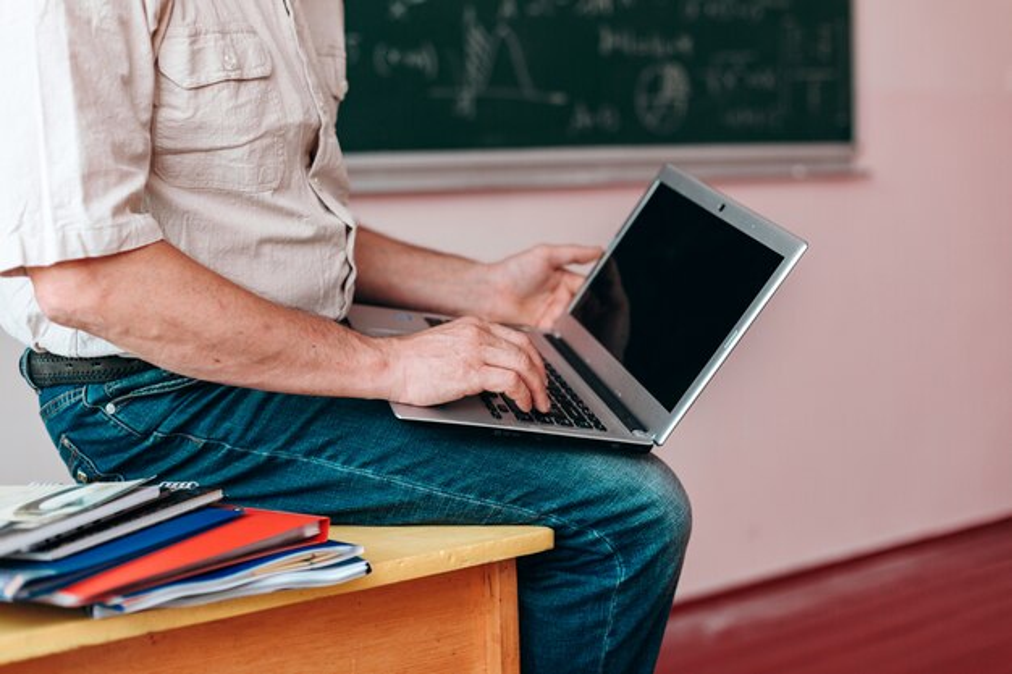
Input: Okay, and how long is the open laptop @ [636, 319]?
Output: Best guess, 0.38 m.
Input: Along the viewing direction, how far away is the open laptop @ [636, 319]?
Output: Roughly 1.80 m from the viewpoint.
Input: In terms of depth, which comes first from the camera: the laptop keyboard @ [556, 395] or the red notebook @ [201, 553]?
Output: The red notebook is nearer.
